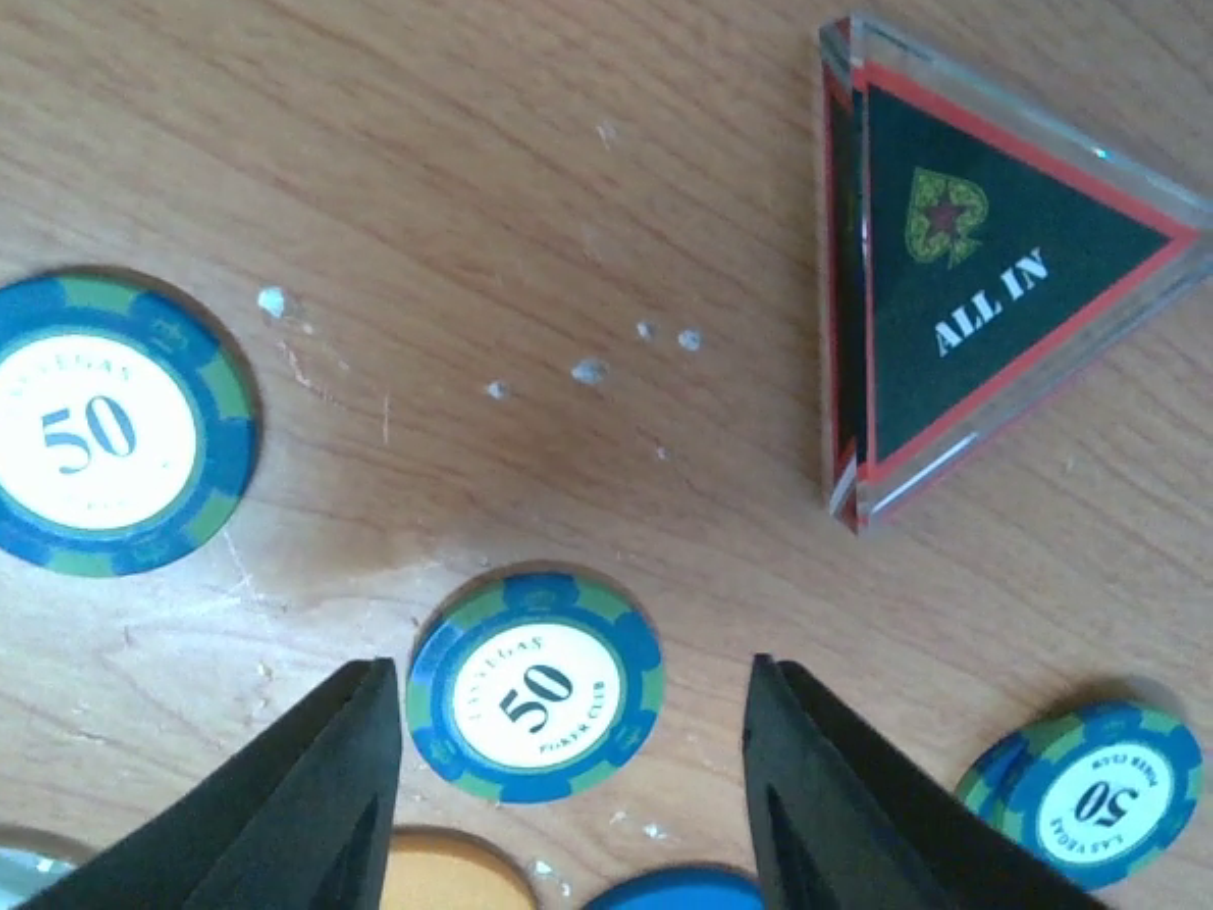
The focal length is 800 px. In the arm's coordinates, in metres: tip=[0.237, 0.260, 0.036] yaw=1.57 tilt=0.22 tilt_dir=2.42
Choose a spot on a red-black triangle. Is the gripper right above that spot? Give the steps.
Red-black triangle: at (989, 327)
Going straight down, the gripper lands at: (547, 602)
Gap right in the picture ≈ 0.064 m
Gap up in the picture ≈ 0.040 m
Picture right, in the arm's axes = (cos(yaw), sin(yaw)) = (cos(1.57), sin(1.57)) = (0.001, 1.000)
Picture up, in the arm's axes = (-sin(yaw), cos(yaw)) = (-1.000, 0.001)
Move = gap right × picture right + gap up × picture up = 0.064 × (0.001, 1.000) + 0.040 × (-1.000, 0.001) = (-0.040, 0.064) m
Goal = tip + move = (0.237, 0.260) + (-0.040, 0.064) = (0.197, 0.324) m
Distance to move = √((-0.040)² + 0.064²) = 0.075 m
Lined up (within 0.02 m)? 0.075 ≥ 0.02, so no
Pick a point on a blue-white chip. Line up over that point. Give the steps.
Blue-white chip: at (535, 686)
Going straight down, the gripper lands at: (547, 602)
Gap right in the picture ≈ -0.002 m
Gap up in the picture ≈ -0.014 m
Picture right, in the arm's axes = (cos(yaw), sin(yaw)) = (cos(1.57), sin(1.57)) = (0.001, 1.000)
Picture up, in the arm's axes = (-sin(yaw), cos(yaw)) = (-1.000, 0.001)
Move = gap right × picture right + gap up × picture up = -0.002 × (0.001, 1.000) + (-0.014) × (-1.000, 0.001) = (0.014, -0.002) m
Goal = tip + move = (0.237, 0.260) + (0.014, -0.002) = (0.251, 0.258) m
Distance to move = √(0.014² + (-0.002)²) = 0.014 m
Lined up before the move (within 0.02 m)? 0.014 < 0.02, so yes
